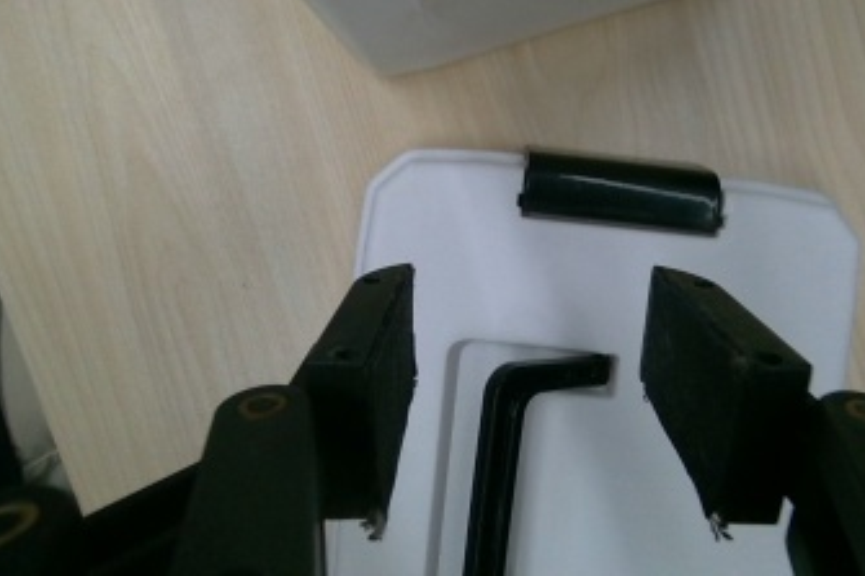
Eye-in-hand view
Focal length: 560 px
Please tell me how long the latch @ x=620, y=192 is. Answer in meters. ~0.069 meters.
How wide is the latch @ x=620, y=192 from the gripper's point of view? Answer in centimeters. ~2.1 centimeters.
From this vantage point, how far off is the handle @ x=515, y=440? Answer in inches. ~7.4 inches.
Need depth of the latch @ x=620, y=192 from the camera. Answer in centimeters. ~18.9 centimeters.
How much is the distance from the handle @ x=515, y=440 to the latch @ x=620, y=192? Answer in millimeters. ~91 millimeters.
